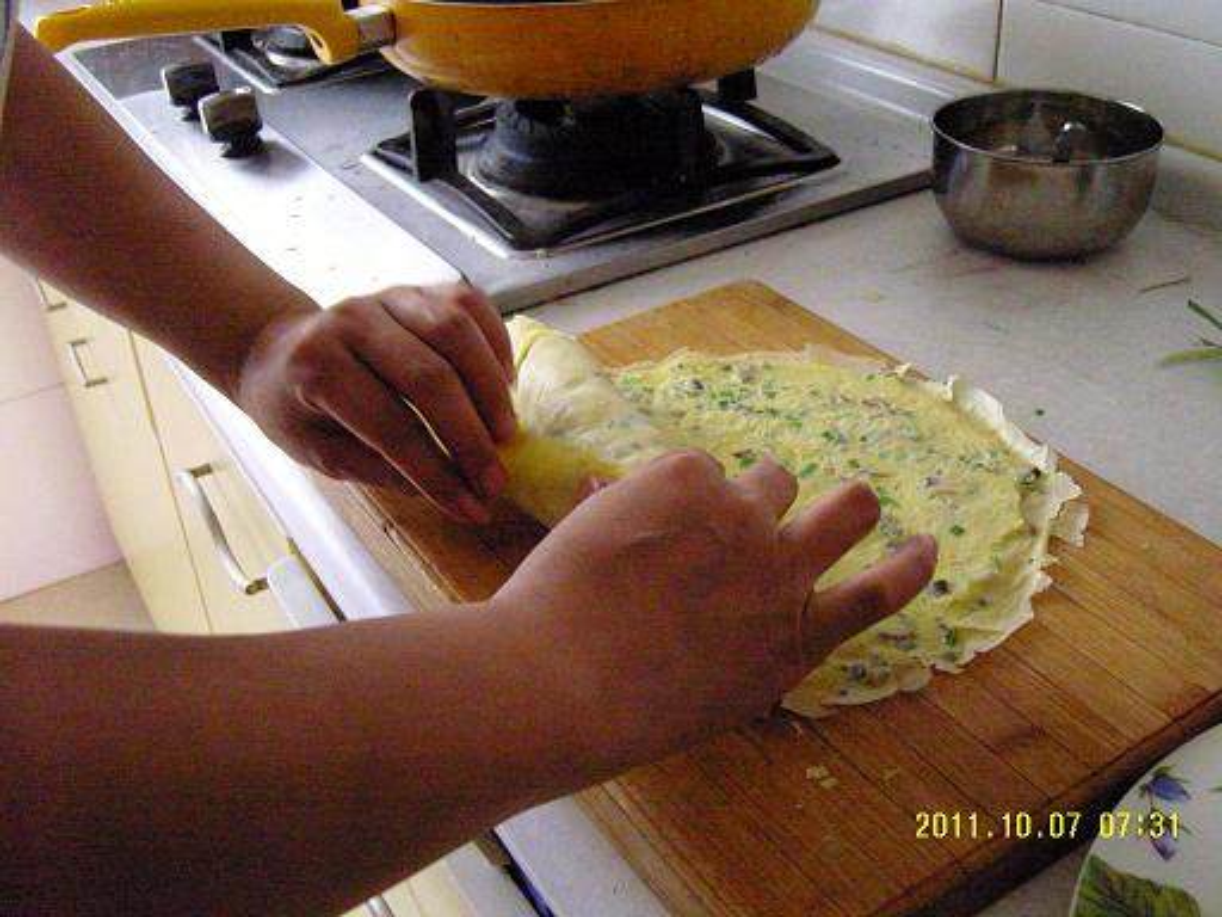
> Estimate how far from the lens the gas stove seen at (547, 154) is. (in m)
1.088
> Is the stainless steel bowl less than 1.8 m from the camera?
Yes.
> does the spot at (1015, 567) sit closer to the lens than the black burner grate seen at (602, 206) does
Yes.
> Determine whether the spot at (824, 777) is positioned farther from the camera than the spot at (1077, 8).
No.
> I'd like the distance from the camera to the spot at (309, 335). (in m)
0.849
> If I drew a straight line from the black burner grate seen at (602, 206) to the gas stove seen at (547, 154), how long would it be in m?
0.058
